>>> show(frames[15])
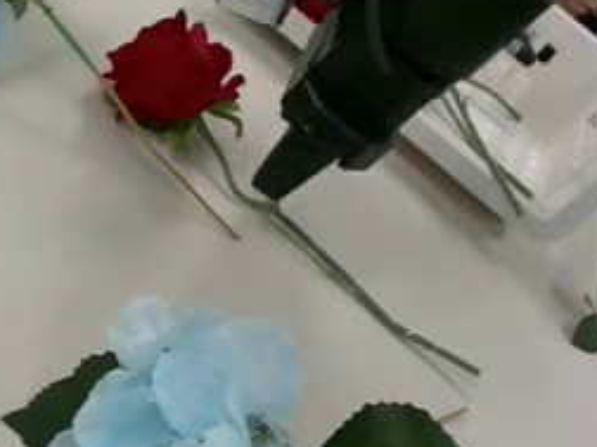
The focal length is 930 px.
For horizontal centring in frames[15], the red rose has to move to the right.
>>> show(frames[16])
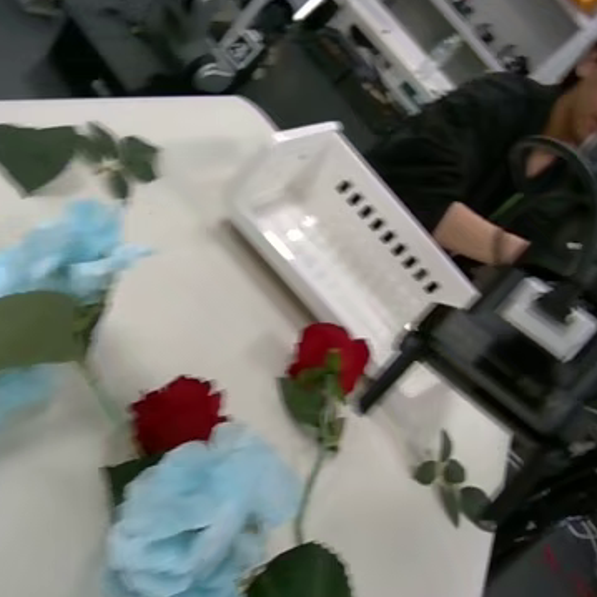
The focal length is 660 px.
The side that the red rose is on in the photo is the left.
